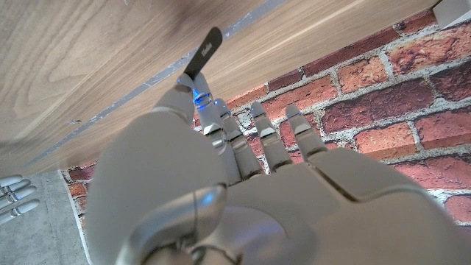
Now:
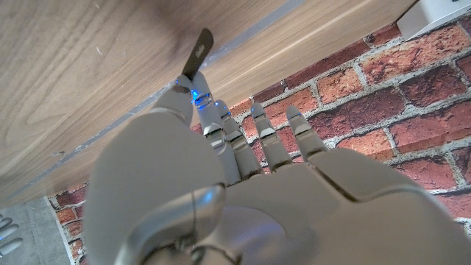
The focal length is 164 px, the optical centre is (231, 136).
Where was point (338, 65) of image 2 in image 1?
[363, 54]
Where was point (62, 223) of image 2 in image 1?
[73, 196]
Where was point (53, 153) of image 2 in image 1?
[70, 120]
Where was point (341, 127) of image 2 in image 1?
[361, 118]
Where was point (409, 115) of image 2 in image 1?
[438, 109]
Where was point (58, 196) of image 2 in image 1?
[70, 170]
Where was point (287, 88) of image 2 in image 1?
[305, 76]
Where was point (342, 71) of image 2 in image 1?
[366, 60]
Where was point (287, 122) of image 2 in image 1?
[302, 110]
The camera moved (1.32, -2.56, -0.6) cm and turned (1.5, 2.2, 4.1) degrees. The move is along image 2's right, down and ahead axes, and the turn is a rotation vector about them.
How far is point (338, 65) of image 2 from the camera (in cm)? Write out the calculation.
Same point in image 1: (363, 54)
Lens distortion: small, but non-square pixels can throw off triangulation
Estimated depth ≈ 38.2 cm
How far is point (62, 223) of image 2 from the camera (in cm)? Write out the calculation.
Same point in image 1: (73, 196)
Lens distortion: small, but non-square pixels can throw off triangulation
Estimated depth ≈ 72.1 cm
